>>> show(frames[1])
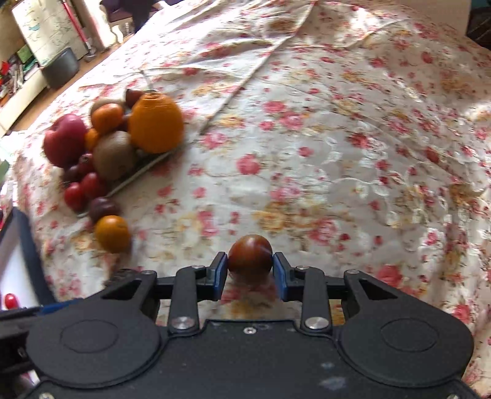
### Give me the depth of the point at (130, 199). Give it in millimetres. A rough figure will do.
About 229 millimetres.

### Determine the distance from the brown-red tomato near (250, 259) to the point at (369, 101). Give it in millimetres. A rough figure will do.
About 261 millimetres.

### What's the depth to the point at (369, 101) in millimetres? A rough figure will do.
About 254 millimetres.

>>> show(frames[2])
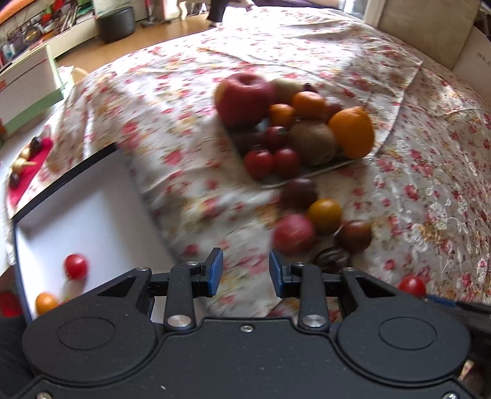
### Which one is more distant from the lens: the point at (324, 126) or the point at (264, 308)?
The point at (324, 126).

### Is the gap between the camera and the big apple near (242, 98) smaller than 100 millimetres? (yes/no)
No.

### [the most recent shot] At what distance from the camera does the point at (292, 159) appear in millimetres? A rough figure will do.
About 251 millimetres.

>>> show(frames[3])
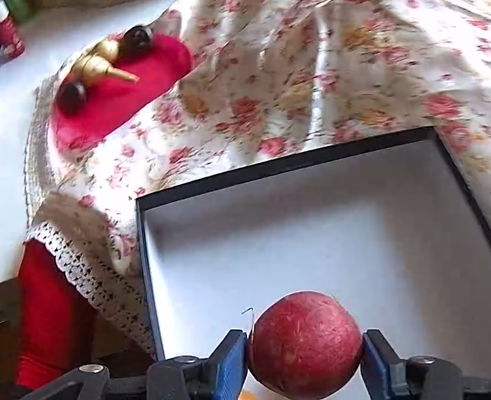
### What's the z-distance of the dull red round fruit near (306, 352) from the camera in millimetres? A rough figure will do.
About 123 millimetres.

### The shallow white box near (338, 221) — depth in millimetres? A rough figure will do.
About 289 millimetres.

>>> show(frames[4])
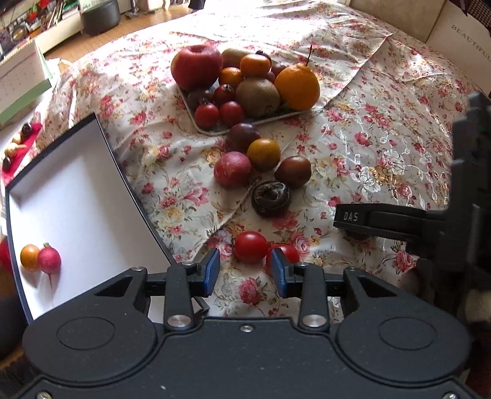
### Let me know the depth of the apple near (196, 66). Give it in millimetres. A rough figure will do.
About 260 millimetres.

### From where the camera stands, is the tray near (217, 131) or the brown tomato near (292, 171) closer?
The brown tomato.

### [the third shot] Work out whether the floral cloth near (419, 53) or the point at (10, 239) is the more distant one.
The point at (10, 239).

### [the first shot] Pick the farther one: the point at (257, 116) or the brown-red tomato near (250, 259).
The point at (257, 116).

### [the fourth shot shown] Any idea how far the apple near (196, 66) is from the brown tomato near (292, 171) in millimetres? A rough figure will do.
About 186 millimetres.

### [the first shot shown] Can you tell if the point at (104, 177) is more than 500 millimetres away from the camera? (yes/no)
No.

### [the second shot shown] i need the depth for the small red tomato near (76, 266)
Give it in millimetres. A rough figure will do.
About 195 millimetres.

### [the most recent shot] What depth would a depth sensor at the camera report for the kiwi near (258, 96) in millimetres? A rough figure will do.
About 274 millimetres.

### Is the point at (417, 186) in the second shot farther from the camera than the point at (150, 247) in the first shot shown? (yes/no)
Yes.

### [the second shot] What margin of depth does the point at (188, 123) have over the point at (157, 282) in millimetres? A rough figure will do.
About 199 millimetres.

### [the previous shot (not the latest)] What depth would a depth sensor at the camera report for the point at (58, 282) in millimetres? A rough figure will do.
About 376 millimetres.

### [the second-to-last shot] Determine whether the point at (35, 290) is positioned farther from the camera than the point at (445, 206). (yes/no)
Yes.

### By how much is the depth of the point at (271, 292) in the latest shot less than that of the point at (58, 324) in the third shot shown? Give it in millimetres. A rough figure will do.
165 millimetres.

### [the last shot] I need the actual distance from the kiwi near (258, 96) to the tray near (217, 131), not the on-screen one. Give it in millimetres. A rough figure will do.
About 69 millimetres.

